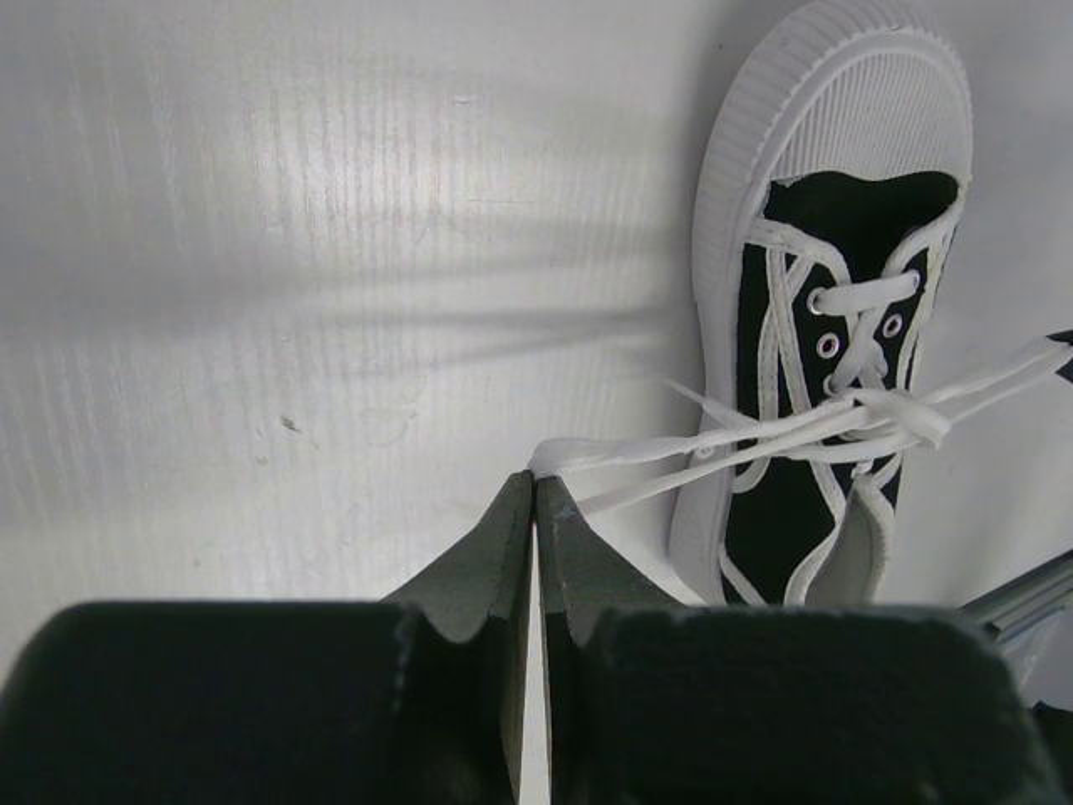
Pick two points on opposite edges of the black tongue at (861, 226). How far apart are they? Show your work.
Actual size: about 3.4 cm
Edges: (861, 180), (861, 280)
Size in pixels = 280 - 180 = 100 px
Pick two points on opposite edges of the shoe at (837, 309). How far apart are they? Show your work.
Actual size: about 20.2 cm
Edges: (669, 544), (971, 123)
Size in pixels = sqrt((971 - 669)^2 + (544 - 123)^2) = 518 px
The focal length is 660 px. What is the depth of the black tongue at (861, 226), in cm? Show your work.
Distance = focal length * actual size / size in pixels = 660 * 3.4 / 100 = 22.4 cm
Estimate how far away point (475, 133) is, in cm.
18.4
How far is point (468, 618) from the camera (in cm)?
7.1
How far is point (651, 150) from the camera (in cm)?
21.6
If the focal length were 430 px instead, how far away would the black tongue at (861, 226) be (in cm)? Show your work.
Distance = focal length * actual size / size in pixels = 430 * 3.4 / 100 = 14.6 cm
